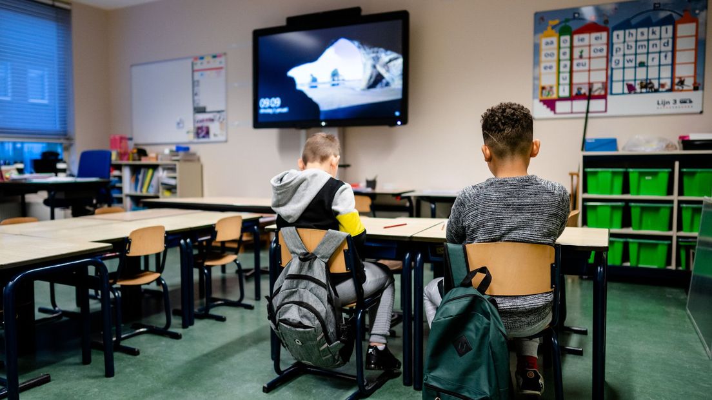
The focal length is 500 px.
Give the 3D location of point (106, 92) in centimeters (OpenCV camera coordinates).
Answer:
(-357, -154, 716)

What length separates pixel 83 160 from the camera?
6.01 meters

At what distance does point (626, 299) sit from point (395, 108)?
2.60 m

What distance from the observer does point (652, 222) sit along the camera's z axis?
398 cm

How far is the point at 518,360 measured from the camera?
193 cm

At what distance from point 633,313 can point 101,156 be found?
557cm

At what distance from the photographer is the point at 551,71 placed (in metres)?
4.56

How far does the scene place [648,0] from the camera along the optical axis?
13.8ft

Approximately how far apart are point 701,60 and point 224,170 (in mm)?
5043

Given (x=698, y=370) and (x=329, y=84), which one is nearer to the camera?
(x=698, y=370)

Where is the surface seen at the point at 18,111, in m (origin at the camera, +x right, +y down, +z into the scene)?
(-4.13, -1.09, 6.13)

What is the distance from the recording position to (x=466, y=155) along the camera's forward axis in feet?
16.3

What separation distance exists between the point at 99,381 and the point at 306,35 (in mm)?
4056

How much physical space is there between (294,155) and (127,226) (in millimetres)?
2947

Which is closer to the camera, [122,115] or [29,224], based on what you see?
[29,224]

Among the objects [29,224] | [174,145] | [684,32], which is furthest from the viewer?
[174,145]

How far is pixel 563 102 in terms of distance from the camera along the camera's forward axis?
454 centimetres

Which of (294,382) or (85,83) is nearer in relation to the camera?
(294,382)

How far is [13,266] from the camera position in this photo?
1.90 m

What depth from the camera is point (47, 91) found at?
646 cm

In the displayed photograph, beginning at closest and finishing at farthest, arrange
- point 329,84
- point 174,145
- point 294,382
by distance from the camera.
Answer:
point 294,382 → point 329,84 → point 174,145

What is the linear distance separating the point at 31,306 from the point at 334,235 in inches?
72.2

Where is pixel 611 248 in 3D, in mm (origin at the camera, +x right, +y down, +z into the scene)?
(2068, 395, 4062)
